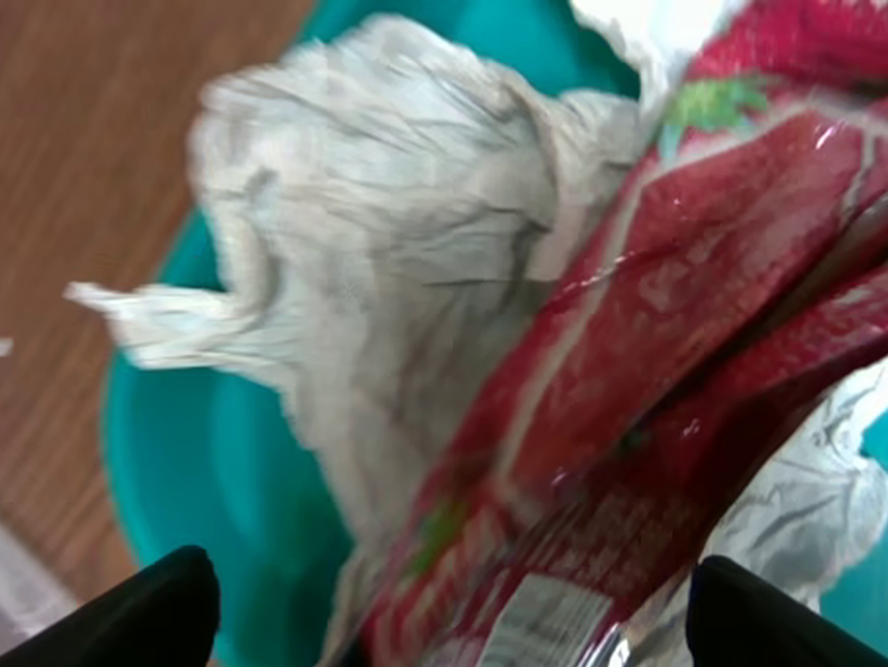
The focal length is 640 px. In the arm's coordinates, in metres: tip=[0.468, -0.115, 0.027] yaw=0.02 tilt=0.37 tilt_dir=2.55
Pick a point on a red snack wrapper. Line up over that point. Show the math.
Red snack wrapper: pixel (812, 216)
Going straight down, the gripper lands at: (449, 581)
Gap right in the image ≈ 0.042 m
Gap up in the image ≈ 0.054 m
Image right, in the arm's axes = (cos(yaw), sin(yaw)) = (cos(0.02), sin(0.02)) = (1.000, 0.020)
Image up, in the arm's axes = (-sin(yaw), cos(yaw)) = (-0.020, 1.000)
Move = gap right × image right + gap up × image up = 0.042 × (1.000, 0.020) + 0.054 × (-0.020, 1.000) = (0.041, 0.055) m
Goal = tip + move = (0.468, -0.115) + (0.041, 0.055) = (0.509, -0.060) m
Length of the move = √(0.041² + 0.055²) = 0.069 m
Lined up to begin with (within 0.02 m)? 0.069 ≥ 0.02, so no
